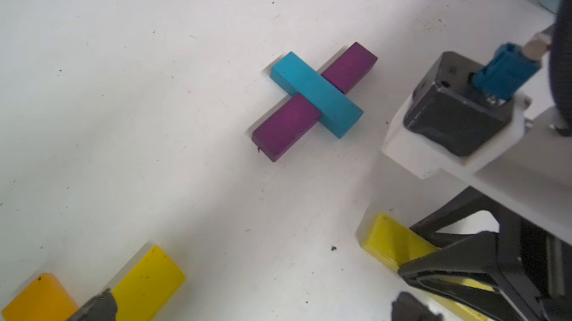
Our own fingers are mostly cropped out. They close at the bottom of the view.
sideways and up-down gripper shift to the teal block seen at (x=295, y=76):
Right by 40mm / up by 23mm.
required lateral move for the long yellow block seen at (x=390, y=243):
Right.
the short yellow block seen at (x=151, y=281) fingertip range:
121mm.
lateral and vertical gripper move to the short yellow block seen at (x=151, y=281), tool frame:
Left by 67mm / down by 73mm.
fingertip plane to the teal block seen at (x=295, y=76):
205mm.
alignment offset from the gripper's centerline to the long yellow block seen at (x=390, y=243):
Right by 101mm / down by 65mm.
